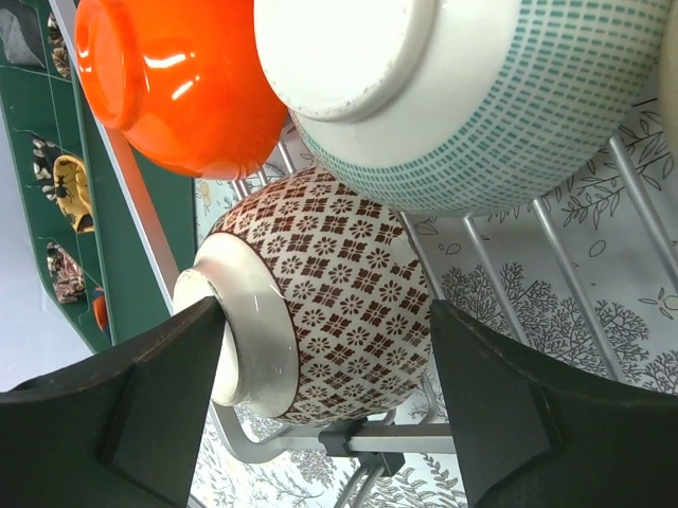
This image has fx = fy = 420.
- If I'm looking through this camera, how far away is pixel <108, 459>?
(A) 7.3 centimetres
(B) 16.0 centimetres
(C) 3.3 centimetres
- A
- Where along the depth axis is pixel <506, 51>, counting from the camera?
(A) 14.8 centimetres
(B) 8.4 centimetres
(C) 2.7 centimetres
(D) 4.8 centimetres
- B
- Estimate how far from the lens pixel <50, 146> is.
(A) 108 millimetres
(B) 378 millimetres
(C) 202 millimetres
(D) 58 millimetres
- B
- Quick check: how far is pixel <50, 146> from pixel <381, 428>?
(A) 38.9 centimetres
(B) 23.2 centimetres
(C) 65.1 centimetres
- A
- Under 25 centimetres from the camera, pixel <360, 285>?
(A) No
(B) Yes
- B
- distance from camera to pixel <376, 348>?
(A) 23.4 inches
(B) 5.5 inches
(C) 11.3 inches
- B
